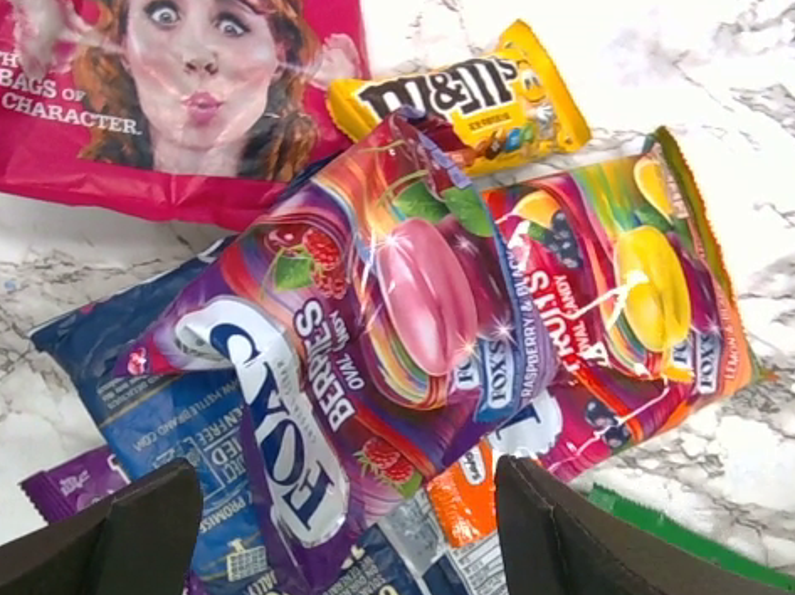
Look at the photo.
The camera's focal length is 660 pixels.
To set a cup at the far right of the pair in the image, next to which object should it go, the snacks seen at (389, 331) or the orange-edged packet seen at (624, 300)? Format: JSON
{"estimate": "the orange-edged packet"}
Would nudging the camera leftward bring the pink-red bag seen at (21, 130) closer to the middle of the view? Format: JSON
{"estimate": "yes"}
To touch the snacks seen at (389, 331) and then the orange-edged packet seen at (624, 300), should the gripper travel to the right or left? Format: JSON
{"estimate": "right"}
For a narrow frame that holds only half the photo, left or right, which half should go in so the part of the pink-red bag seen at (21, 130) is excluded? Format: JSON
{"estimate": "right"}
